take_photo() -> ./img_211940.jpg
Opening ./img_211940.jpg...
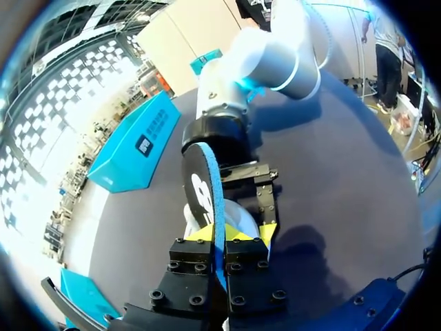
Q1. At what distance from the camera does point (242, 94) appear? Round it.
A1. approx. 23 cm

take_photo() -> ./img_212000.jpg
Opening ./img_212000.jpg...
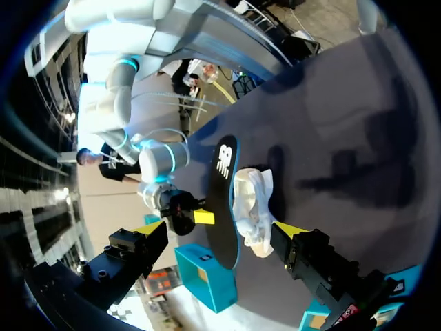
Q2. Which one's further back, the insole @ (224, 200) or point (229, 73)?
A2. point (229, 73)

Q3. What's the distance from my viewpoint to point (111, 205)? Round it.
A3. approx. 170 cm

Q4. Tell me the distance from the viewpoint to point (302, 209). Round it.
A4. approx. 34 cm

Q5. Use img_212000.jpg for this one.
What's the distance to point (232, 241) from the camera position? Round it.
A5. approx. 23 cm

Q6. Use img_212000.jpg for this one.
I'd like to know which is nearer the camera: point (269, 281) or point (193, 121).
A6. point (269, 281)

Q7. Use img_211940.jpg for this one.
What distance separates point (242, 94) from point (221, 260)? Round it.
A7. approx. 24 cm

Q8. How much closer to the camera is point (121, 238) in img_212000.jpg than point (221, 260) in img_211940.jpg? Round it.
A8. 2 cm

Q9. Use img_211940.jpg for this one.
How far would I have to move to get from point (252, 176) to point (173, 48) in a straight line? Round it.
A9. approx. 237 cm

